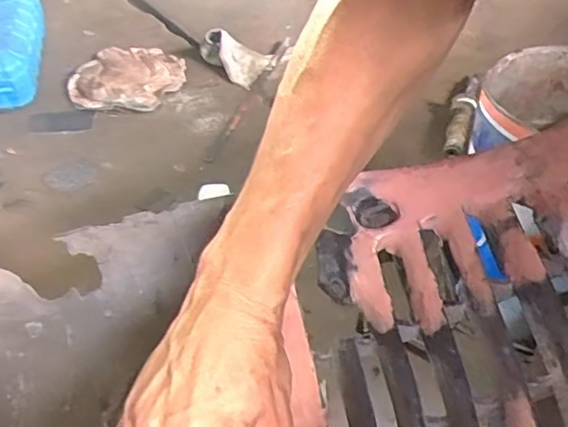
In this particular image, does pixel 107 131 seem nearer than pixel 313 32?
No

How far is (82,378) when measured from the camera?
0.415 meters

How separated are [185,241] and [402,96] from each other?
169 millimetres

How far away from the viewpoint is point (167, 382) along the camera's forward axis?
0.930ft

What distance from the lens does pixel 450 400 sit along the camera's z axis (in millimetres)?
324

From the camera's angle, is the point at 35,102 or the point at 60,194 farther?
the point at 35,102

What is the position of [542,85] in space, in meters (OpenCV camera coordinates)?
(0.213, -0.105, 0.494)

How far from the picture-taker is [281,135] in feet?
1.017

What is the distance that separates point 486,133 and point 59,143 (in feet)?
1.606

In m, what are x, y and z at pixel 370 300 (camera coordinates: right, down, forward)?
(0.053, 0.053, 0.367)

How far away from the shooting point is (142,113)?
2.456 feet

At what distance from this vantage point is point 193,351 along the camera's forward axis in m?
0.289

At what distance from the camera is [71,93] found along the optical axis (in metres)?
0.779

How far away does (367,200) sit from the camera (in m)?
0.373

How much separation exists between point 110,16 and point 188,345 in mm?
786

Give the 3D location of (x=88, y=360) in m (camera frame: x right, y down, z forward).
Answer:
(-0.135, 0.102, 0.414)

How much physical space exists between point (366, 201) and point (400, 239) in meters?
0.031

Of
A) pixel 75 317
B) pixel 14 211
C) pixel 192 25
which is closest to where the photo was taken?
pixel 75 317

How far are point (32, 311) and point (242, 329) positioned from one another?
19.3cm

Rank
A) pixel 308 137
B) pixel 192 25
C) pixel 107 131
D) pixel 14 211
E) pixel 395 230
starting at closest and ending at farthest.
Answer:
pixel 308 137 < pixel 395 230 < pixel 14 211 < pixel 107 131 < pixel 192 25

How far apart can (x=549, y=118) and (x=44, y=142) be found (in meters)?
0.545

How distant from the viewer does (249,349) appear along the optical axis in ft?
0.950

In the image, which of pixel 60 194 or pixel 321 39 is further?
pixel 60 194
